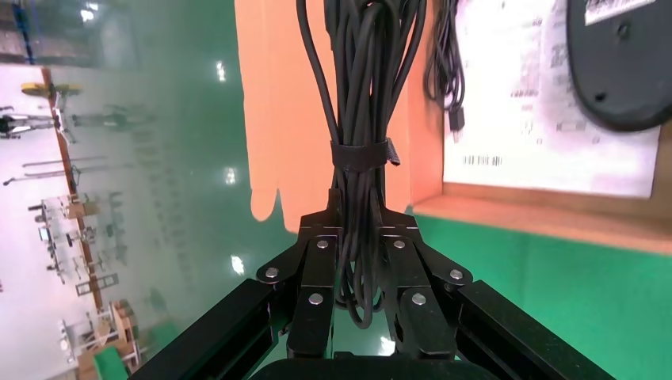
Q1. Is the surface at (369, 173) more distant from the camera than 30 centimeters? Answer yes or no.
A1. no

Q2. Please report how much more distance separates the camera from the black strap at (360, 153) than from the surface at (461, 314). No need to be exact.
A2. 4 centimeters

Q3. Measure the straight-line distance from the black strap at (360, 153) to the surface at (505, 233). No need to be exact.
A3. 21 centimeters

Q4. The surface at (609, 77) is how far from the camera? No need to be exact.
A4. 19 centimeters

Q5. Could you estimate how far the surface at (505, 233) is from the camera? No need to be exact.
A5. 29 centimeters

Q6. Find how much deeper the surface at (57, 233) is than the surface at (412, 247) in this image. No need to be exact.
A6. 498 centimeters

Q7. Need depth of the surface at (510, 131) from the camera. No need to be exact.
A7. 27 centimeters

